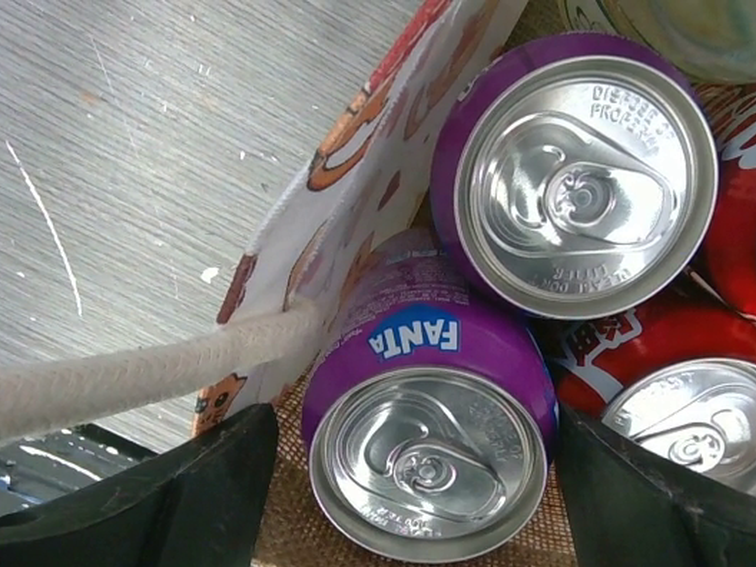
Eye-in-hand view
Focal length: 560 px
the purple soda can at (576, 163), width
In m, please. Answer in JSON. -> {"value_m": 0.059}
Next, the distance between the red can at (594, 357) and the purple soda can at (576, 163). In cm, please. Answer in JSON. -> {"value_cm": 5.2}
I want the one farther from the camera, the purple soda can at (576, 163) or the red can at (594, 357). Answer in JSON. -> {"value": "red can"}
